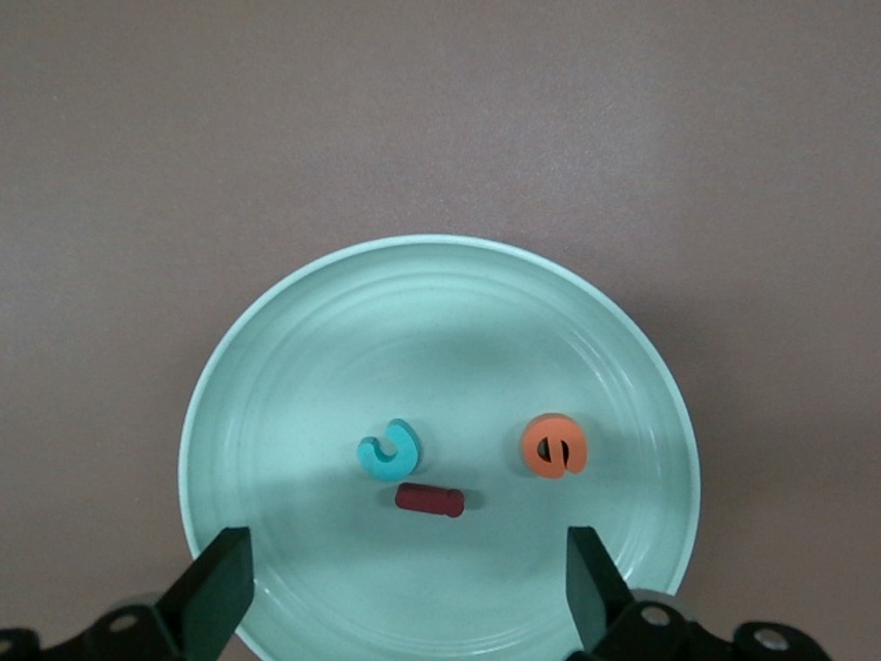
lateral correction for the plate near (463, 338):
right
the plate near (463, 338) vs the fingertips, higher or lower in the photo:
higher
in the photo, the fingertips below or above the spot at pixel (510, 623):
above
